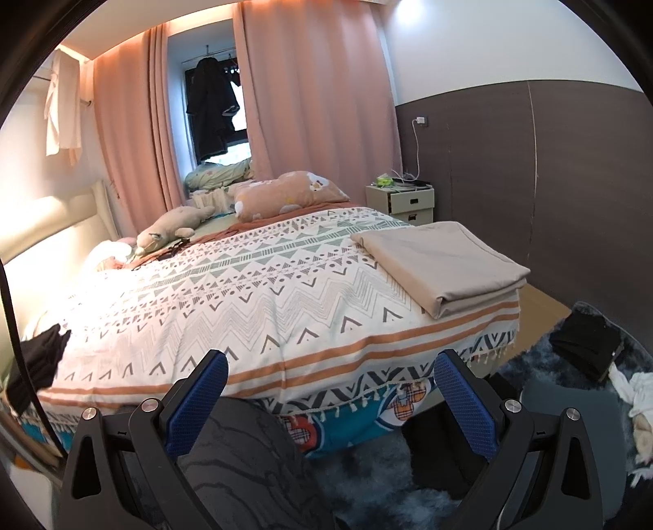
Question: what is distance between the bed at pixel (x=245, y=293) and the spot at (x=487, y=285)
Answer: approx. 0.552 metres

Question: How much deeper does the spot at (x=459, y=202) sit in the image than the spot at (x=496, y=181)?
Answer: approx. 0.375 metres

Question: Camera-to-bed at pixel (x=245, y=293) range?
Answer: approx. 0.595 metres

